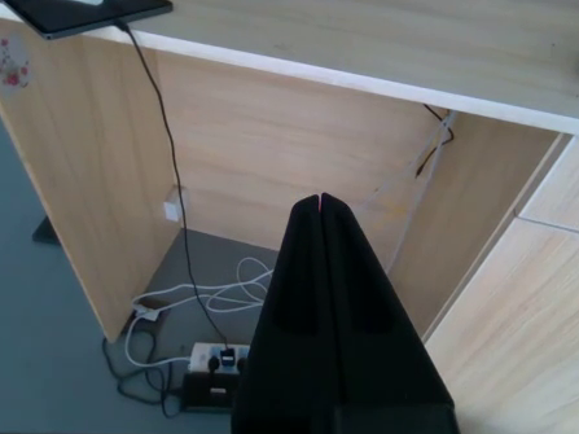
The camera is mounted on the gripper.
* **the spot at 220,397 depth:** 114.3 cm
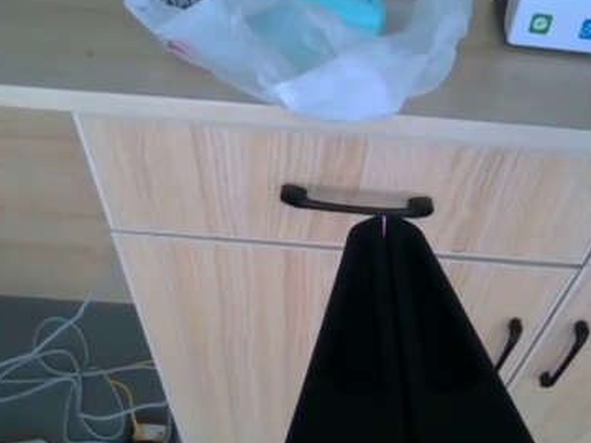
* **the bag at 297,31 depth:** 32.8 cm
